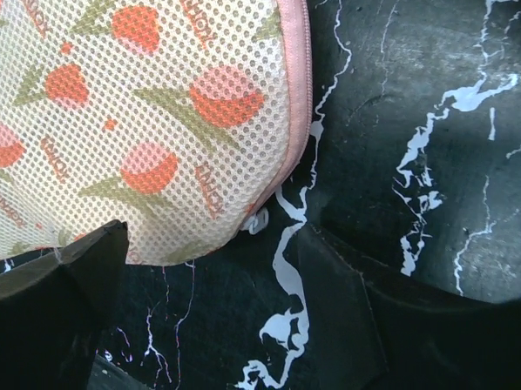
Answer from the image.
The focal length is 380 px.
If the hand keeps moving straight where it points, how far until the fingertips are level with the tulip-print pouch seen at (x=94, y=94)? Answer in mm. Answer in a sentence.
=> Measured along the approach axis, the fingertips are short of the tulip-print pouch seen at (x=94, y=94) by 52 mm.
What's the sideways correction so the jaws line up with the tulip-print pouch seen at (x=94, y=94)? Answer in mm. Answer in a sentence.
=> The lateral move that lines the hand up with the tulip-print pouch seen at (x=94, y=94) is 50 mm left.
